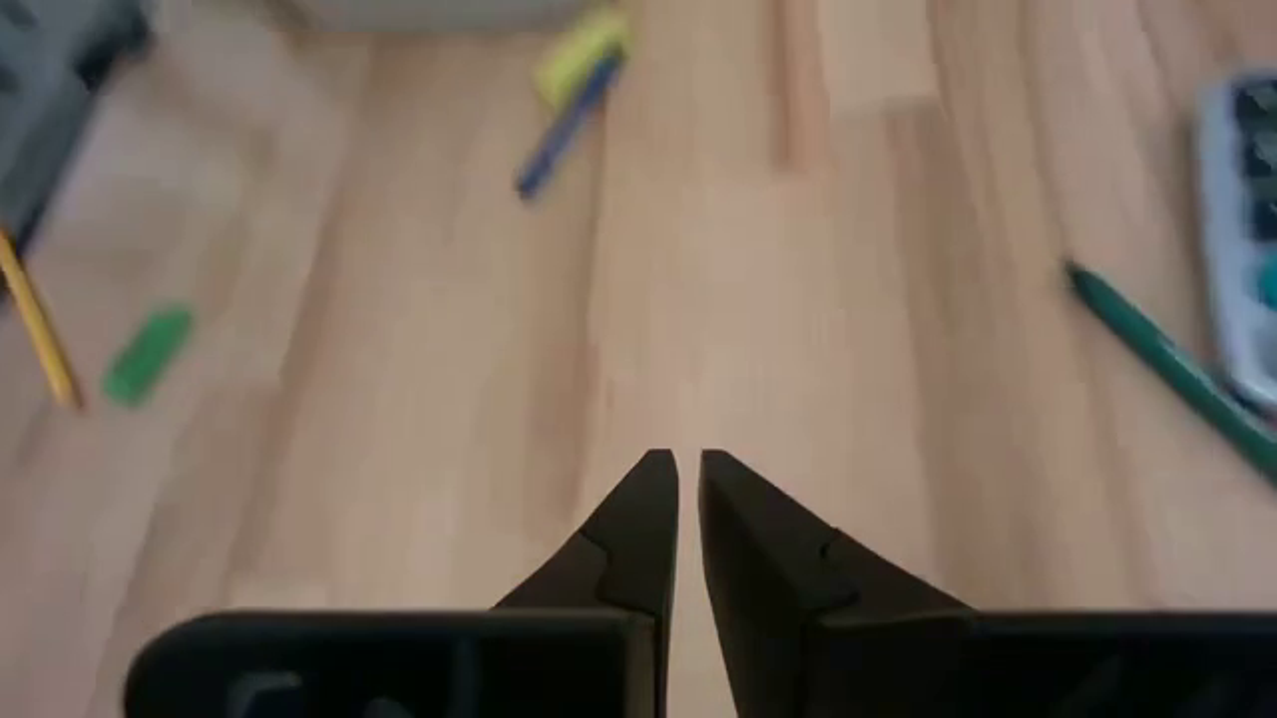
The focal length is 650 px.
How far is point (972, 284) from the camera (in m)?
0.216
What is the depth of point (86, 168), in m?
0.379
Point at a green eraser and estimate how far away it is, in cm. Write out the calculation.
Location: (148, 350)
Edges: (114, 402), (180, 306)
Apparent size = sqrt((180 - 114)^2 + (402 - 306)^2) = 116 px
Real size: about 5.1 cm
Distance = focal length * real size / apparent size = 650 * 5.1 / 116 = 28.6 cm
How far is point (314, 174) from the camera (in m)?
0.324
